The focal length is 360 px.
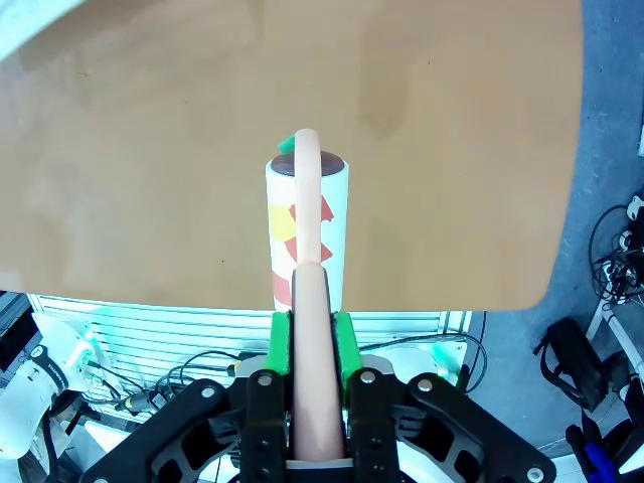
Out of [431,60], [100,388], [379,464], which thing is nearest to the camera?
[379,464]

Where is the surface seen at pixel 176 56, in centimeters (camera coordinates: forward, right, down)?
(36.2, -17.1, -22.2)

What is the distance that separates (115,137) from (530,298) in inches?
24.36

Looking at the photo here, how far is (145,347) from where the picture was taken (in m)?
0.730

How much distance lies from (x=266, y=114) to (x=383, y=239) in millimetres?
206

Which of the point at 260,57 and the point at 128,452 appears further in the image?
the point at 260,57

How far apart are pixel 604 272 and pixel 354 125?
1498 millimetres

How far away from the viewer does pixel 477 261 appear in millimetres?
448

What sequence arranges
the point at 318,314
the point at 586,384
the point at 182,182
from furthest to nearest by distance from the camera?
the point at 586,384, the point at 182,182, the point at 318,314

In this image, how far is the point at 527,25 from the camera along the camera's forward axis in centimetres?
29.9

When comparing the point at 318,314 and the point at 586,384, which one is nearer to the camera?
the point at 318,314

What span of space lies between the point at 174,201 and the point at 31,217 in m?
0.321

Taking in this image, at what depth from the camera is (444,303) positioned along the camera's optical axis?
0.485 meters

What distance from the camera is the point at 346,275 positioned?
0.478 metres

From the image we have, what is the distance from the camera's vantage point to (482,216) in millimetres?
418

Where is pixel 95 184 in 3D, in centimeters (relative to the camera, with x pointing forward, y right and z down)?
(45.2, -33.0, -9.1)

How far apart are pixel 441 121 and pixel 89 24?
463 millimetres

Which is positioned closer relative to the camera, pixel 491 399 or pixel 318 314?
pixel 318 314

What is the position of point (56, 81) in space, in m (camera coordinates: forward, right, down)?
(0.380, -0.379, -0.237)

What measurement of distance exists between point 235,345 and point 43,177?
0.470 metres

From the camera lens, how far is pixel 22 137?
42.4cm

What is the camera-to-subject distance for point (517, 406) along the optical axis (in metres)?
1.732

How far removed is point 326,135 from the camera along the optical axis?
393 mm
